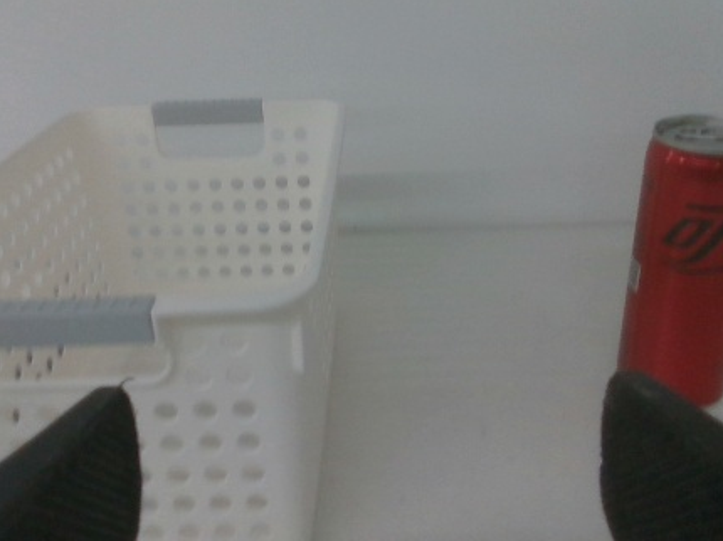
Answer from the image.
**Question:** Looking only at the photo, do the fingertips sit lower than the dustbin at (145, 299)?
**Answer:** Yes.

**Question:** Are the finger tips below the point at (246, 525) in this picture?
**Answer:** No.

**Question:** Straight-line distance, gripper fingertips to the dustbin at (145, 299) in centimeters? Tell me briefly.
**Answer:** Estimated at 15.0 cm.

